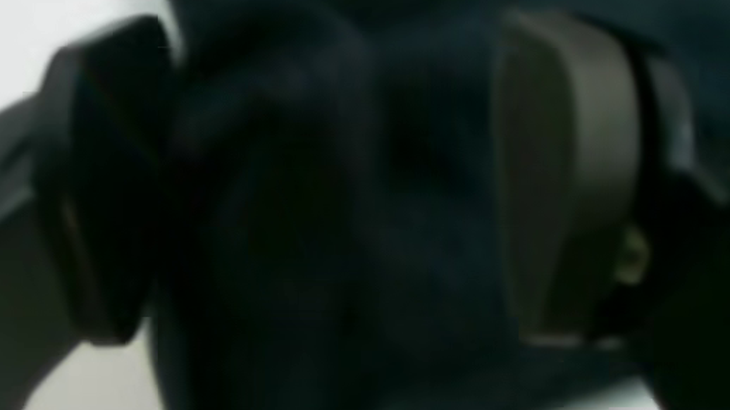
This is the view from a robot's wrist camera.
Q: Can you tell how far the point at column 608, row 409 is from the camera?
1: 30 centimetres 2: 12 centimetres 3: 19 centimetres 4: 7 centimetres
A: 3
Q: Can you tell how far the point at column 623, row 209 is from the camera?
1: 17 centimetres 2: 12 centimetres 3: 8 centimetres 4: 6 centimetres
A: 3
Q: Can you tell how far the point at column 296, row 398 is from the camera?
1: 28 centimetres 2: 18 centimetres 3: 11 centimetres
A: 2
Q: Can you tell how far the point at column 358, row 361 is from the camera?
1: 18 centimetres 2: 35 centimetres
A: 1
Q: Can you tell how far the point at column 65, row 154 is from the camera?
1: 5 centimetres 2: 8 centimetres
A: 2
